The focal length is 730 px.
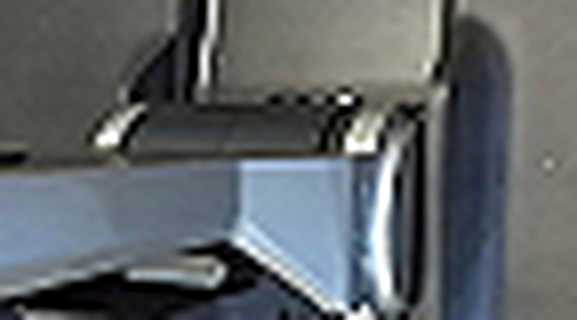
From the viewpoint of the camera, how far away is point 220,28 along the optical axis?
0.525 m

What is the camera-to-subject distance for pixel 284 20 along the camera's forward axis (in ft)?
1.644

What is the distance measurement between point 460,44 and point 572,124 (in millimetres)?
76

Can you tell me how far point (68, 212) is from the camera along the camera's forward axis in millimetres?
192

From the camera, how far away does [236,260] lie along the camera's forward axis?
29.1 cm

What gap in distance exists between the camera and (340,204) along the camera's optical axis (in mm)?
312

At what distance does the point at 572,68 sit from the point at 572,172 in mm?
55

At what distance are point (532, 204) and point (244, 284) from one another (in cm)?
16.6

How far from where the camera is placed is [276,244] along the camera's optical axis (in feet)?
0.916

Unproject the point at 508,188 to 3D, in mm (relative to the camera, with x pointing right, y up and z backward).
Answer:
(117, -15, -374)

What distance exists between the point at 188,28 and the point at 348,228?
250mm

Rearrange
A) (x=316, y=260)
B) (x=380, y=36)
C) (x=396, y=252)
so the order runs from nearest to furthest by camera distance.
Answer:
1. (x=316, y=260)
2. (x=396, y=252)
3. (x=380, y=36)

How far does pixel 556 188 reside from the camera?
36.5cm

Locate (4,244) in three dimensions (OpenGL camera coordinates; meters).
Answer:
(-0.066, -0.020, -0.175)

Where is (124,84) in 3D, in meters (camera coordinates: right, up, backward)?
(-0.112, 0.052, -0.517)

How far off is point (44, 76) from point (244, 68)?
0.512 feet

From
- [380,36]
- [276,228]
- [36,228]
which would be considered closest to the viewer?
[36,228]

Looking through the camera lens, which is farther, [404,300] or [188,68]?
[188,68]

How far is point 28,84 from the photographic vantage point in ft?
1.857

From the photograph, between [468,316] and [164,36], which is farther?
[164,36]

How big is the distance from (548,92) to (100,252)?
0.859 ft

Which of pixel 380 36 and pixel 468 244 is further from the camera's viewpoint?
pixel 380 36

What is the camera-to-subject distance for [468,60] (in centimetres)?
39.4
